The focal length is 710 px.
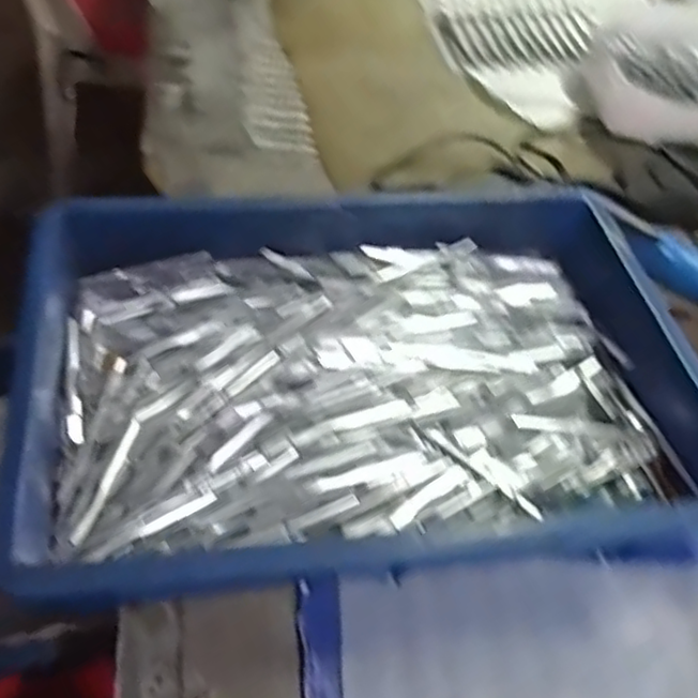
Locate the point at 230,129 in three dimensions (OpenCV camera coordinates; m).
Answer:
(-0.122, -0.226, 0.712)

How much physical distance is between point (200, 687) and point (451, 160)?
0.504 m

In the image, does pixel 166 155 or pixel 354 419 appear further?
pixel 166 155

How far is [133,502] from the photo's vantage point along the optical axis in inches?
16.56

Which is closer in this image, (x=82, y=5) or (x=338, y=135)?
(x=338, y=135)

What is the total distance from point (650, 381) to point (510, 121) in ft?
1.242

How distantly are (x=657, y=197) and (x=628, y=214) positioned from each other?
0.262 feet

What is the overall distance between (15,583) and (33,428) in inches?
4.66

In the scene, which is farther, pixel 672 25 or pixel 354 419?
pixel 672 25

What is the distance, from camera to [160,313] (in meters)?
0.524

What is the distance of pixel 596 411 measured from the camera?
50.8 centimetres

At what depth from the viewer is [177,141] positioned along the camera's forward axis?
0.695 metres

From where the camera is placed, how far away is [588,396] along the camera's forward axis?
0.515 meters

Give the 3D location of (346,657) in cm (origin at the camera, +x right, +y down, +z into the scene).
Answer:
(-0.2, 17.1, 39.7)

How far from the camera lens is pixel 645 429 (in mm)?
505

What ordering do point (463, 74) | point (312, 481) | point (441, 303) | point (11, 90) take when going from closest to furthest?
point (312, 481) < point (441, 303) < point (463, 74) < point (11, 90)

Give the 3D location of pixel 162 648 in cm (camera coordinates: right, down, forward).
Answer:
(-10.5, 16.8, 39.4)

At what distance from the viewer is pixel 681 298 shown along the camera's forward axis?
604 mm

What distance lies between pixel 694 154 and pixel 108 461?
2.011ft

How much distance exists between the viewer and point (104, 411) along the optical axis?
458 millimetres

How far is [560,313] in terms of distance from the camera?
0.569 meters

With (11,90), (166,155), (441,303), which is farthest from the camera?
(11,90)

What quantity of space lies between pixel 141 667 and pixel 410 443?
208mm
